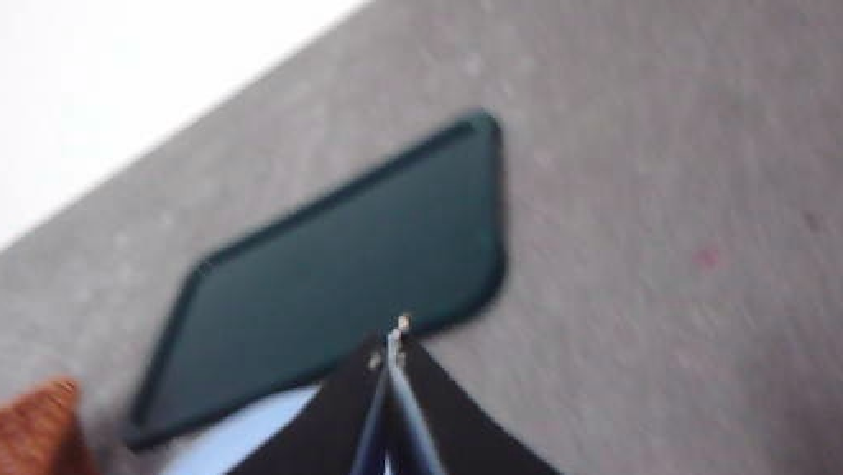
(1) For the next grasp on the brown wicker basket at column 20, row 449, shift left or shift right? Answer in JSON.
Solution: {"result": "left"}
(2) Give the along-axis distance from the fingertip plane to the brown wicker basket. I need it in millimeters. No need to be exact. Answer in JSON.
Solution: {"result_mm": 256}
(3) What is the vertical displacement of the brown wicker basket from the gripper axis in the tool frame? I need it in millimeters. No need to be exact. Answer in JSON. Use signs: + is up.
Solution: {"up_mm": -221}
